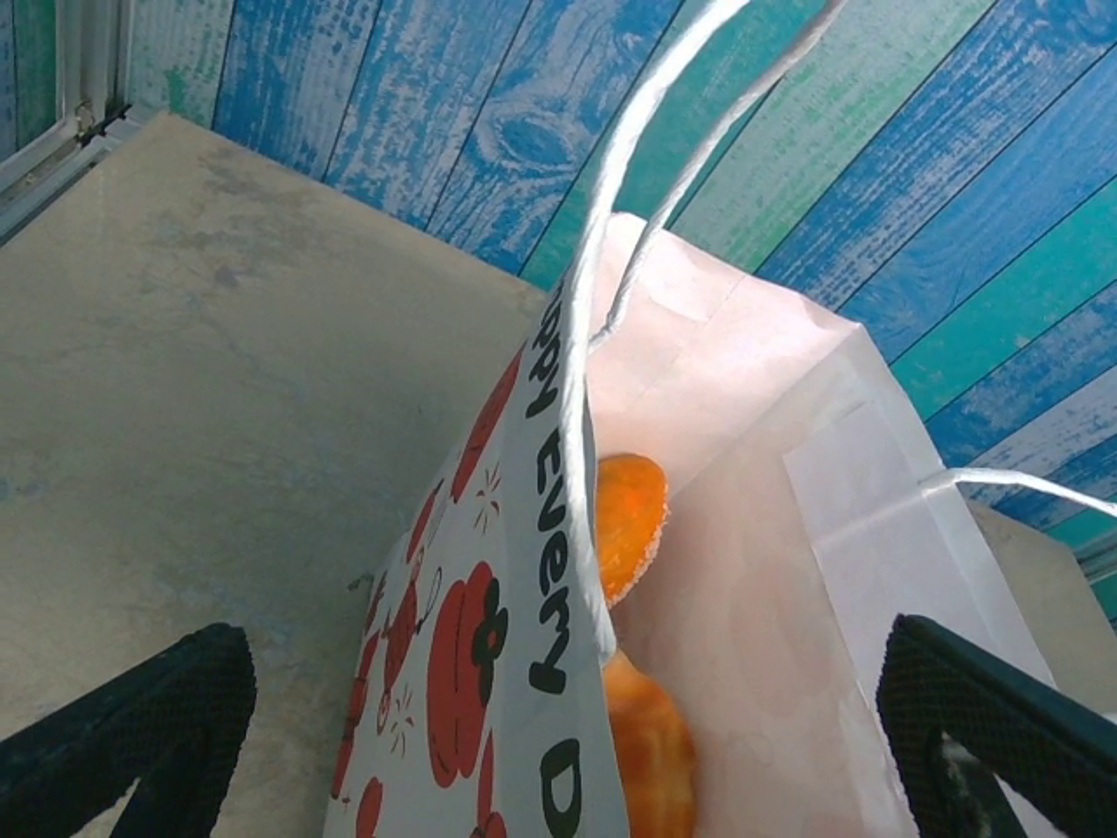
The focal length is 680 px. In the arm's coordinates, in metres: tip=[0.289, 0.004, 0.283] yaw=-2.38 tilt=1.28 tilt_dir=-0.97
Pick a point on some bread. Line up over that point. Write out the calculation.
Bread: at (625, 521)
Going straight down, the gripper lands: below the image
Gap right in the image: about 0.088 m
Gap up in the image: about 0.124 m
Image right, in the arm's axes = (cos(yaw), sin(yaw)) = (cos(-2.38), sin(-2.38)) = (-0.724, -0.690)
Image up, in the arm's axes = (-sin(yaw), cos(yaw)) = (0.690, -0.724)
Move = gap right * image right + gap up * image up = 0.088 * (-0.724, -0.690) + 0.124 * (0.690, -0.724) = (0.022, -0.150) m
Goal = tip + move = (0.289, 0.004) + (0.022, -0.150) = (0.311, -0.146) m
Length of the move = sqrt(0.022^2 + (-0.150)^2) = 0.152 m
Lined up to begin with (within 0.02 m)? 0.152 >= 0.02, so no
